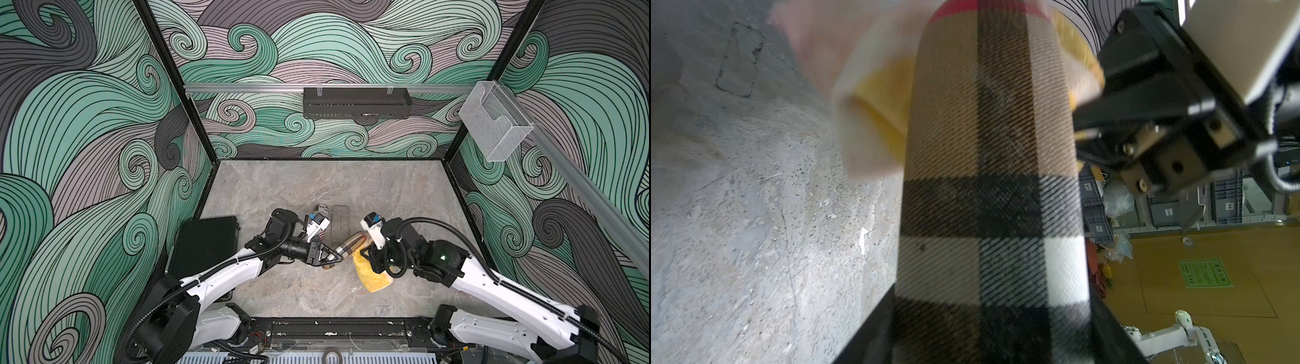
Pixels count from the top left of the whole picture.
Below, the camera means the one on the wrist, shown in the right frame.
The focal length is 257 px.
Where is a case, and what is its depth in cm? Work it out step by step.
Position in the image: (990, 151)
Edge pixels: (904, 179), (1077, 179)
Size in the image = 1077 - 904 = 173 px
True size ~ 6.0 cm
Depth = focal length * true size / size in the image = 257 * 6.0 / 173 = 8.9 cm
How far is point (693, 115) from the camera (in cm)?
16.0
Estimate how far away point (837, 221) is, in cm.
21.9
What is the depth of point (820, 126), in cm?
22.4
